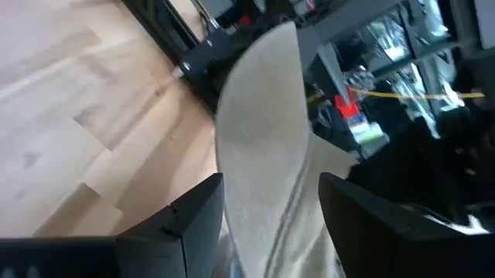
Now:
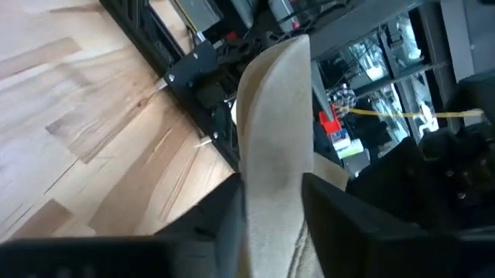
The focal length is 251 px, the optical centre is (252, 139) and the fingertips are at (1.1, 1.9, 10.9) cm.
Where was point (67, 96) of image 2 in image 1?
[91, 86]
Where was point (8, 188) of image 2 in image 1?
[44, 173]
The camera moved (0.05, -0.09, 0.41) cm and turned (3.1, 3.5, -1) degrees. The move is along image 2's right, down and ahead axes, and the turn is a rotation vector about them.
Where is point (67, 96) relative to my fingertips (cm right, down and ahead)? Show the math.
Same point in image 1: (91, 86)
Lens distortion: small
Without the rotation = (91, 86) rotated by (-3.1, -3.5, 1) degrees = (71, 95)
Parallax in x = 71 - 67 = 4 px, too small to triangulate
Depth ≈ 23.6 cm
Right of the camera ≈ -17.6 cm
Down from the camera ≈ -4.1 cm
Offset = (right, down, depth) - fingertips = (-17.6, -4.1, 23.6) - (1.1, 1.9, 10.9) = (-18.7, -6.0, 12.7) cm
Between the fingers? no
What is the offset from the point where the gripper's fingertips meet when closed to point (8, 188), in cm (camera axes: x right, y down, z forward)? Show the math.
Same point in image 1: (44, 173)
Lens distortion: small
Without the rotation = (44, 173) rotated by (-3.1, -3.5, 1) degrees = (14, 185)
Parallax in x = 14 - 8 = 6 px, too small to triangulate
Depth ≈ 17.3 cm
Right of the camera ≈ -17.0 cm
Down from the camera ≈ 3.4 cm
Offset = (right, down, depth) - fingertips = (-17.0, 3.4, 17.3) - (1.1, 1.9, 10.9) = (-18.1, 1.5, 6.4) cm
Between the fingers? no
